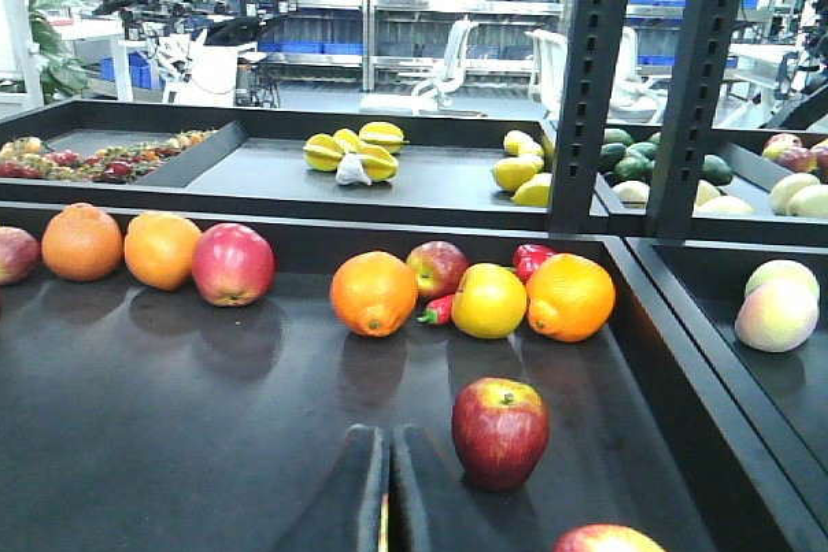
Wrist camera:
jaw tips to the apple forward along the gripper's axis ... 325 mm
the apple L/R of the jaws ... Right
